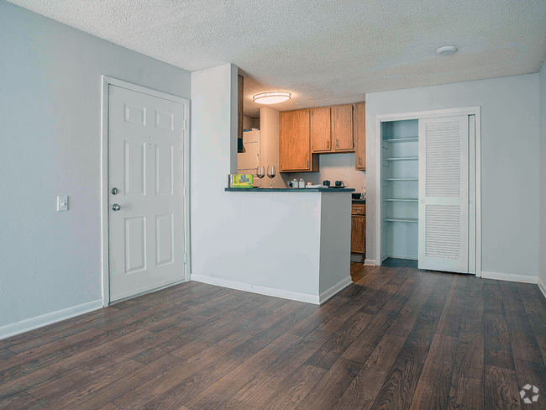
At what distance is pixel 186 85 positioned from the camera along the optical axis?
13.6ft

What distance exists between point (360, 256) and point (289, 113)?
2865mm

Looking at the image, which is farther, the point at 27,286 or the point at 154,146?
the point at 154,146

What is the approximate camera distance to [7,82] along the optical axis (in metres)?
2.58

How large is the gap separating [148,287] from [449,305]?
3047 mm

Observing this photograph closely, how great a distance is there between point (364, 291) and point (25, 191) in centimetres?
326

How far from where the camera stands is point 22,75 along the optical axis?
2.66 meters

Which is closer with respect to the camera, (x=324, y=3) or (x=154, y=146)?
(x=324, y=3)

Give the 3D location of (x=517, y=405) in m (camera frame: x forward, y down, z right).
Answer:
(1.71, 1.00, 1.22)

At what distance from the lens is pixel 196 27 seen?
3.01m

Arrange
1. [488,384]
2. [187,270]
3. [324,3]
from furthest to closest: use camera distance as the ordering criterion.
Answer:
1. [187,270]
2. [324,3]
3. [488,384]

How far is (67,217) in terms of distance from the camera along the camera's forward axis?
2.96 meters

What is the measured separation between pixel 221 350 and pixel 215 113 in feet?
8.79

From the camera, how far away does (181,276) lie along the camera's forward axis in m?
4.09

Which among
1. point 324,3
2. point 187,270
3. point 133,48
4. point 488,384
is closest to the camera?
point 488,384

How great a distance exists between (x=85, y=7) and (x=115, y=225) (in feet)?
6.12

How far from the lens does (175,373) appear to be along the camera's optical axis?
2035mm

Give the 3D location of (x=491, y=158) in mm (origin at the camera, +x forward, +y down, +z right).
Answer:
(4285, -582, 2730)

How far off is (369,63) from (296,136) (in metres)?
2.46

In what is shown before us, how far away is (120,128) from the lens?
339 cm

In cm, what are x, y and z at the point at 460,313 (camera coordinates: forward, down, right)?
(305, 97, 167)

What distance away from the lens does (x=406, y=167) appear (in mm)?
5645
